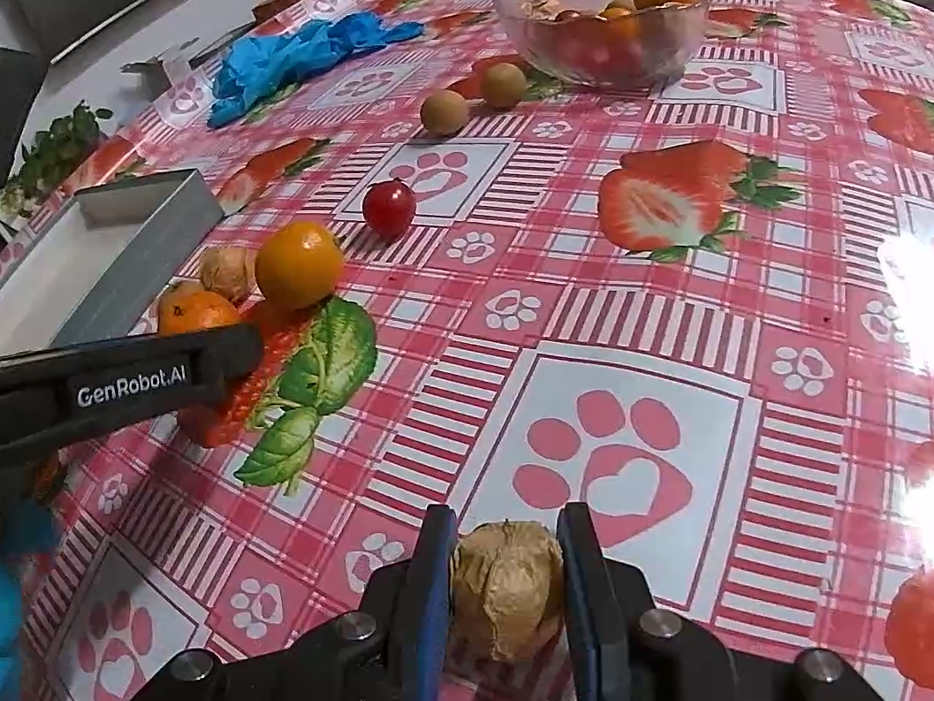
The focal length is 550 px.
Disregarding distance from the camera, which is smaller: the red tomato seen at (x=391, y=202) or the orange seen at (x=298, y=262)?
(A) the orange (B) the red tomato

(B)

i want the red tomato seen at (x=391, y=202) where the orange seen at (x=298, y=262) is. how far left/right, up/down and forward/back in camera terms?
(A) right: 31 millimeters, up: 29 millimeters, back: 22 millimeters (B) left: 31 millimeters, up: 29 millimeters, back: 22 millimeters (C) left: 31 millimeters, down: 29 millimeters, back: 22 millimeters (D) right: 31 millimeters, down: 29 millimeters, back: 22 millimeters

(C)

